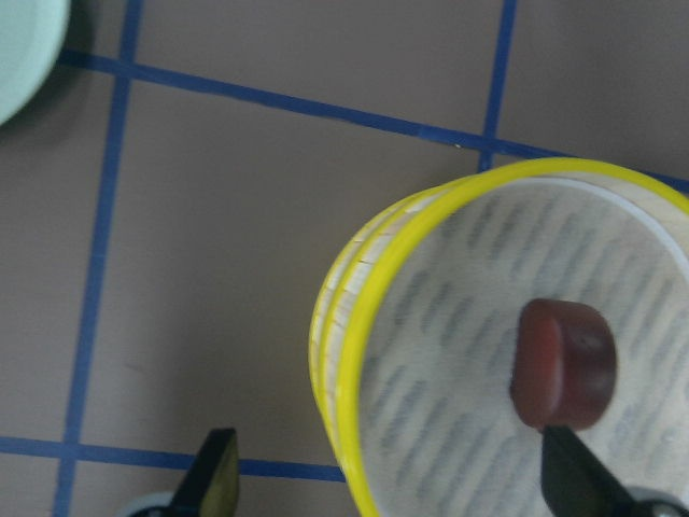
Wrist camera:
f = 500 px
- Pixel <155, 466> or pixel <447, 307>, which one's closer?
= pixel <447, 307>
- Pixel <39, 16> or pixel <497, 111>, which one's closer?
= pixel <39, 16>
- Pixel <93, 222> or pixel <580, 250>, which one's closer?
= pixel <580, 250>
